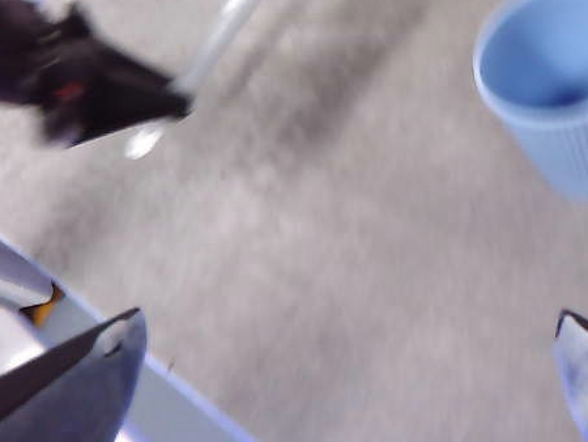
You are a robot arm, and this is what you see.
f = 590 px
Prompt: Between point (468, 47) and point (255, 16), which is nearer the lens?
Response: point (468, 47)

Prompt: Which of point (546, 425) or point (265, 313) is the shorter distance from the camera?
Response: point (546, 425)

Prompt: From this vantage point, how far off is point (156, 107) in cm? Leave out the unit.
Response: 40.2

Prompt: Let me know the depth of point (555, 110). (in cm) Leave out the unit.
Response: 33.8

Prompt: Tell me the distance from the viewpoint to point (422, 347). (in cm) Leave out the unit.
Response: 35.5

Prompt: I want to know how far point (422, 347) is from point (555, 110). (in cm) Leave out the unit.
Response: 16.4

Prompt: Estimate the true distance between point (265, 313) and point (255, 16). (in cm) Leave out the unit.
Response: 30.7

